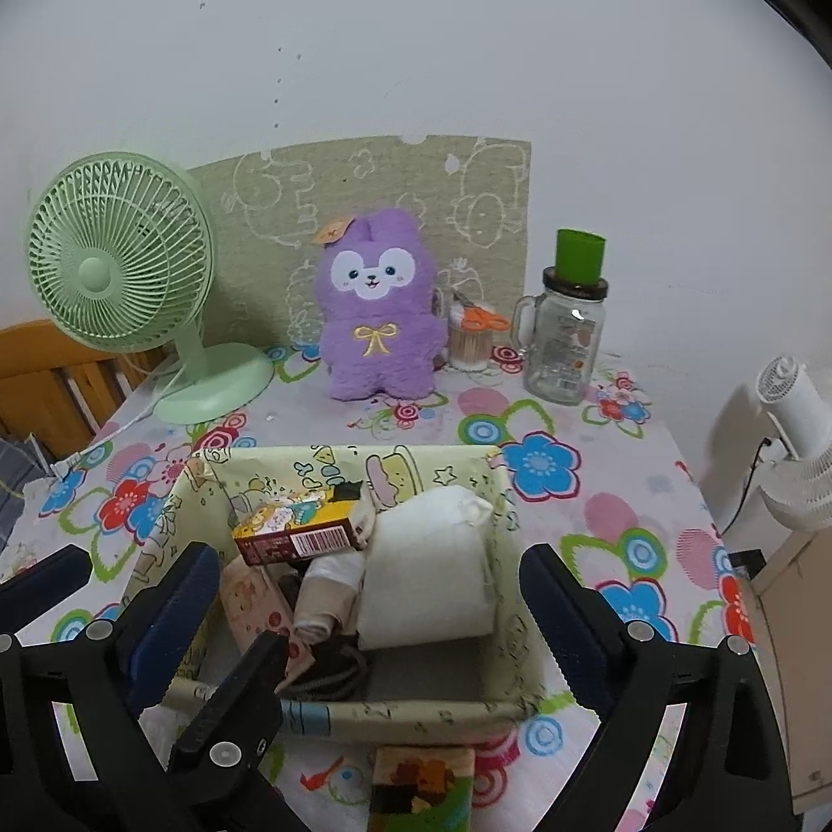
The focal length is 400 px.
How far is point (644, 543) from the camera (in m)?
0.262
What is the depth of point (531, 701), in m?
0.115
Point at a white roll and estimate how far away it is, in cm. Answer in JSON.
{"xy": [427, 591], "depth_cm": 18.2}
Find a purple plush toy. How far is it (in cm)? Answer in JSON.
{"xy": [384, 336], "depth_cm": 40.0}
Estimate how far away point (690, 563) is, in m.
0.237
